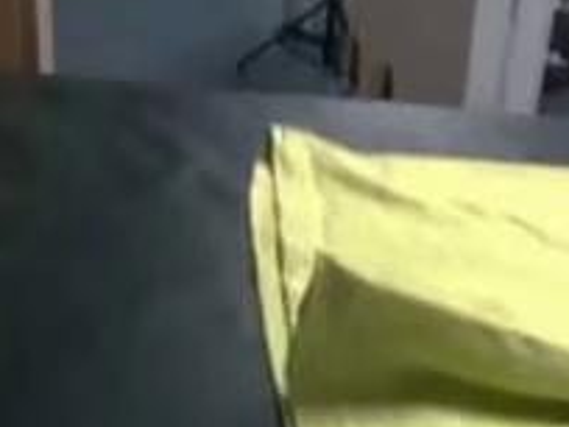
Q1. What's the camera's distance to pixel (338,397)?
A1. The z-distance from the camera to pixel (338,397) is 0.30m.

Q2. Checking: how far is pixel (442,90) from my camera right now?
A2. In camera coordinates, pixel (442,90) has a depth of 1.33m.

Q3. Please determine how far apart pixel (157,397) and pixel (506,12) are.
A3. From pixel (157,397) to pixel (506,12) it is 1.01m.

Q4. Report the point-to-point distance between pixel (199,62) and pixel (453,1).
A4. distance from pixel (199,62) to pixel (453,1) is roughly 2.27m

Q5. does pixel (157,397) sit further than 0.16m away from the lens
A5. yes

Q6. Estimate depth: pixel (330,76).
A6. Looking through the camera, pixel (330,76) is about 3.41m away.

